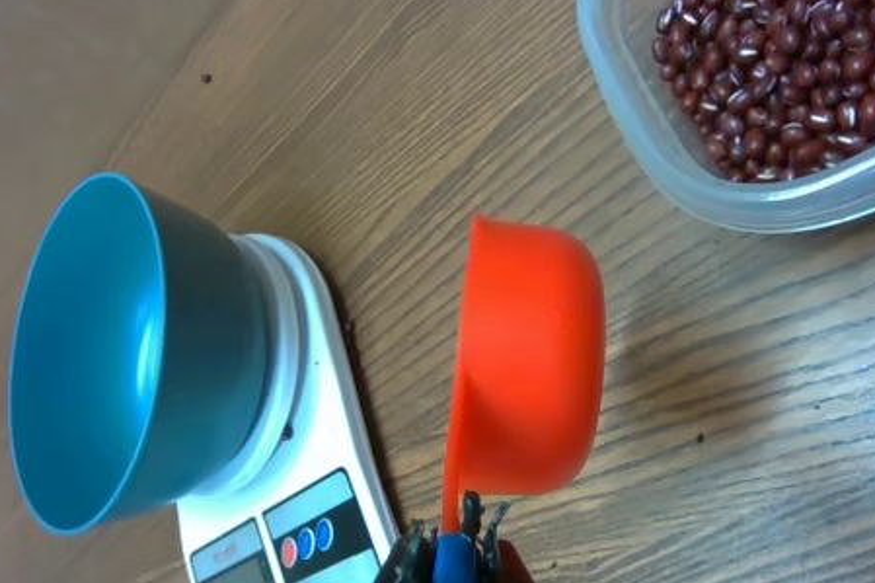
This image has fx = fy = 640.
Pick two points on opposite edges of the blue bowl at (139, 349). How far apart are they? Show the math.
Physical span ~ 13.7 cm
Opposite edges: (107, 520), (171, 202)
Span in the image = sqrt((171 - 107)**2 + (520 - 202)**2) = 324 px
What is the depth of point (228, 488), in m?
0.320
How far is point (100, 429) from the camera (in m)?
0.354
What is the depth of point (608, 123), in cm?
25.8
